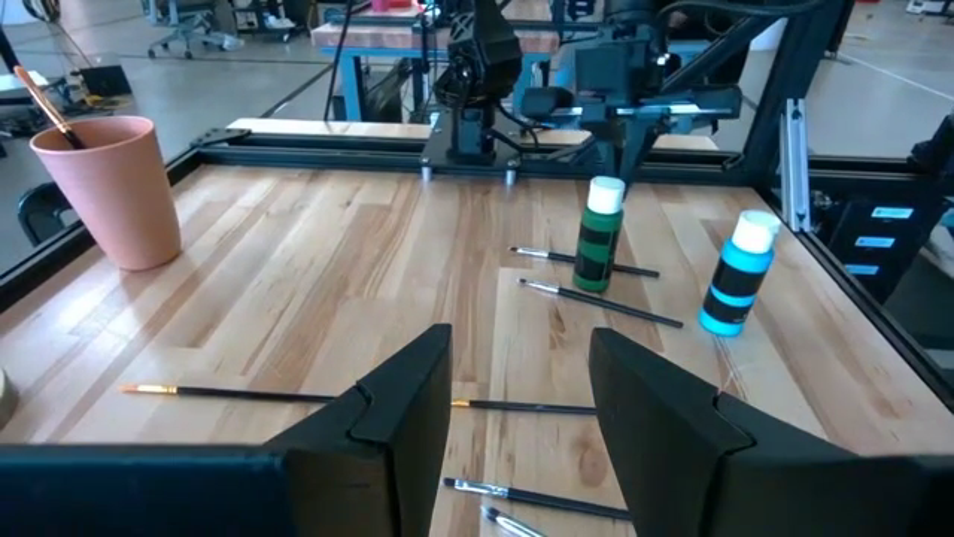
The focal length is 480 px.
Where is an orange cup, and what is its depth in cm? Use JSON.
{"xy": [111, 188], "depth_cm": 39.2}
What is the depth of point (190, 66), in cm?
424.6
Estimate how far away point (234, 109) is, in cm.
333.8
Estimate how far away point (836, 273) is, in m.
0.458
